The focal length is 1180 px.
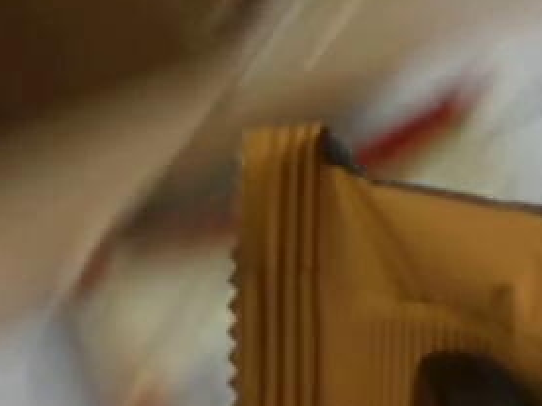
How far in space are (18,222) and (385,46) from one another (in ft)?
0.56

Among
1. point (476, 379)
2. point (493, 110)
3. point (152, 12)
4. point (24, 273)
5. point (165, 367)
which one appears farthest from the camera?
point (493, 110)

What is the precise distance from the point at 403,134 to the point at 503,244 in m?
0.36

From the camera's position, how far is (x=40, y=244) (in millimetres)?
262

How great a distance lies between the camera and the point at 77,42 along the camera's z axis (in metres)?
0.26

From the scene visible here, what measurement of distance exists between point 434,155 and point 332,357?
0.36 m

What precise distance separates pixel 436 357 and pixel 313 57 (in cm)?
22.4

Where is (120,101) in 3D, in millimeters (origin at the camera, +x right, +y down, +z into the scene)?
(-33, -22, 255)

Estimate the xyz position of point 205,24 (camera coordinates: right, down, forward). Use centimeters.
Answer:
(-1.3, -3.7, 24.3)

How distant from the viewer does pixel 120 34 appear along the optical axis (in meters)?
0.25

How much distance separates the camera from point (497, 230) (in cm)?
12.3

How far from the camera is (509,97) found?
0.51m

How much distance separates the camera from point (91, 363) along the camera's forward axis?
1.252ft

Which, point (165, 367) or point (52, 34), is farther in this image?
point (165, 367)

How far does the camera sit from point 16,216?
0.739 feet

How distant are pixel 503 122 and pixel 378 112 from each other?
6.1 cm

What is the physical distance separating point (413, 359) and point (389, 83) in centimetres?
34.5

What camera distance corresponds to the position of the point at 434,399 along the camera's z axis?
0.345 ft

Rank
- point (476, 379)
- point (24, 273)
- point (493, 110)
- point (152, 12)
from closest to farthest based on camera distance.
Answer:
point (476, 379) < point (152, 12) < point (24, 273) < point (493, 110)

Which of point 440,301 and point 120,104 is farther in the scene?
point 120,104

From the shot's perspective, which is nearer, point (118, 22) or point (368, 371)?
point (368, 371)

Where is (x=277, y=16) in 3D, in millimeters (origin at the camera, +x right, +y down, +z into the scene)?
(2, -41, 261)

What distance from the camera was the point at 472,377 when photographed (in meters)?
0.11
